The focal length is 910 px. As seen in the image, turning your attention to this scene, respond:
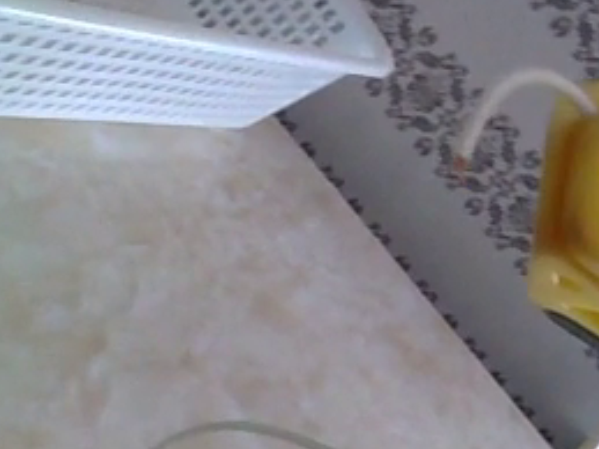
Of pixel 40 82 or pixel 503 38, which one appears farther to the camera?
pixel 503 38

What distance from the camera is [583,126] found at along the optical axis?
0.104 m

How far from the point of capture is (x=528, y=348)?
708 mm

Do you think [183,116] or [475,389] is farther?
[475,389]

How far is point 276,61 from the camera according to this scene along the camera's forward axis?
1.536ft

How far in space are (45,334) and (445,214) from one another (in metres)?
0.397

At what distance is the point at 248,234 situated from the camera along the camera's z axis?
542mm

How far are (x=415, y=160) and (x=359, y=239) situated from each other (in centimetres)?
10.7

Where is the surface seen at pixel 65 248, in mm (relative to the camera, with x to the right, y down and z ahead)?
(-110, 12, 428)

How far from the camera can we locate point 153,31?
0.388 meters

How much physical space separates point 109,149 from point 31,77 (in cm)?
10.4

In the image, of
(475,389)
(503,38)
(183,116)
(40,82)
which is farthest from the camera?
(503,38)

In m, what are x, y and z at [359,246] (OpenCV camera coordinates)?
(0.041, 0.016, 0.630)

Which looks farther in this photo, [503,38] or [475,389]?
[503,38]

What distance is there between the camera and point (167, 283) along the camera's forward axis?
1.521ft

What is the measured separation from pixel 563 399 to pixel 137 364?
0.411 metres

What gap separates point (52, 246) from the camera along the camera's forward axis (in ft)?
1.386

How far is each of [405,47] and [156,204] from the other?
27.7 cm

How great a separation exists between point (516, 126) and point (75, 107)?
1.131 ft

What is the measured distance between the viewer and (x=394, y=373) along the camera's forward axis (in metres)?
0.559

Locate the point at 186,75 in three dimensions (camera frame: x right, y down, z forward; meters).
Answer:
(-0.057, -0.075, 0.464)

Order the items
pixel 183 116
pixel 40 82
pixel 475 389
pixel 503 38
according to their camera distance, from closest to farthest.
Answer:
1. pixel 40 82
2. pixel 183 116
3. pixel 475 389
4. pixel 503 38

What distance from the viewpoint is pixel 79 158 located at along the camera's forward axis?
47.7cm
